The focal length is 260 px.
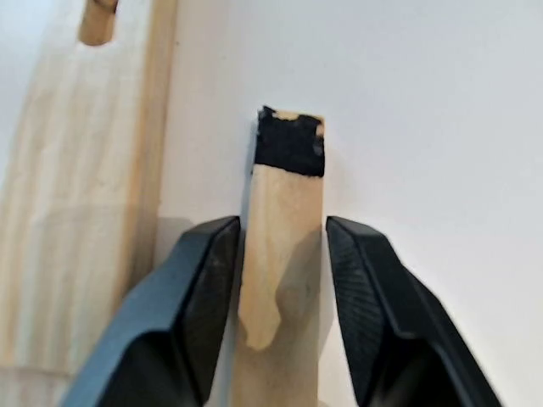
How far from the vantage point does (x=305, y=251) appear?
0.305 ft

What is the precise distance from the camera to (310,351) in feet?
0.283

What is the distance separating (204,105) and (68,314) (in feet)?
0.291

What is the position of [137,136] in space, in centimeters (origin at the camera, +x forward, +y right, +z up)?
(8.6, -4.6, 2.6)

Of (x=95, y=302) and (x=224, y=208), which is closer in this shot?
(x=95, y=302)

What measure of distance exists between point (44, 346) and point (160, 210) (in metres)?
0.052

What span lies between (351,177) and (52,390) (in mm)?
122

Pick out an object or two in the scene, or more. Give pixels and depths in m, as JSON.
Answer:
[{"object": "thin loose crossbar", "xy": [286, 204], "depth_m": 0.095}]

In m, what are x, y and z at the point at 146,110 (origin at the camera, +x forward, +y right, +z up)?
(0.090, -0.045, 0.036)

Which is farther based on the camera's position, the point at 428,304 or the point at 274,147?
the point at 274,147

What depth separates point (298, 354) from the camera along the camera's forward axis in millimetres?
86

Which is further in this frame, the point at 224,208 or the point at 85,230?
the point at 224,208

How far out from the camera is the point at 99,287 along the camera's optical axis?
0.075 meters

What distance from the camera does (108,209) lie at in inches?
3.15

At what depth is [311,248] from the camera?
94 mm

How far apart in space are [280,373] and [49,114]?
11.6 cm

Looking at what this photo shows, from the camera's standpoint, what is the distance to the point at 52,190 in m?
0.081

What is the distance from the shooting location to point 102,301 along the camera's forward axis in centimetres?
7.4
